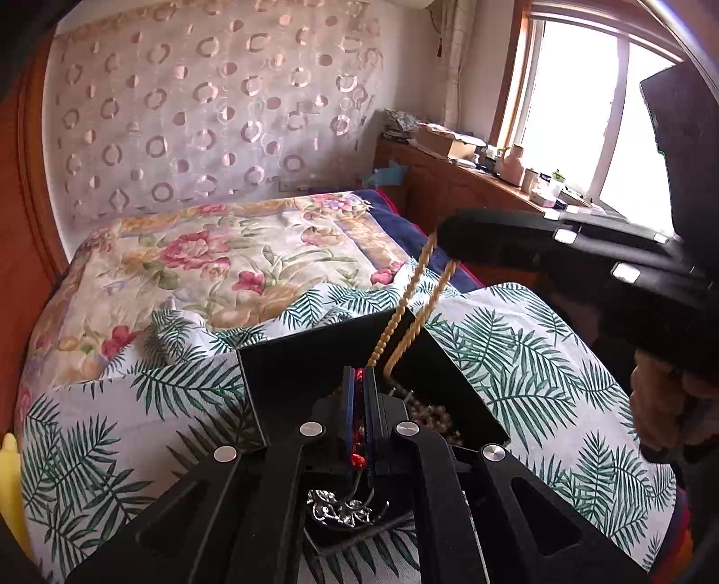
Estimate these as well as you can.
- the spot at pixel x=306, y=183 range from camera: 1.84 m
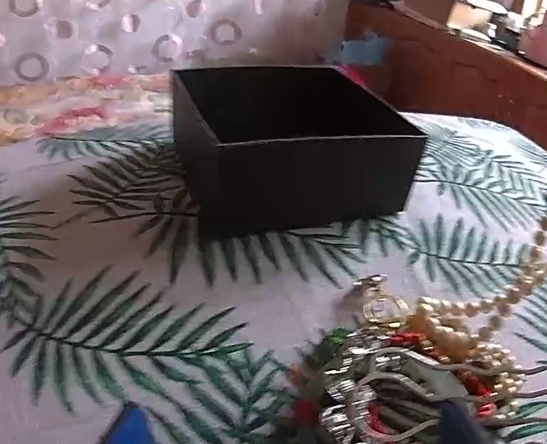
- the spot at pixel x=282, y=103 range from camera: 0.32 m
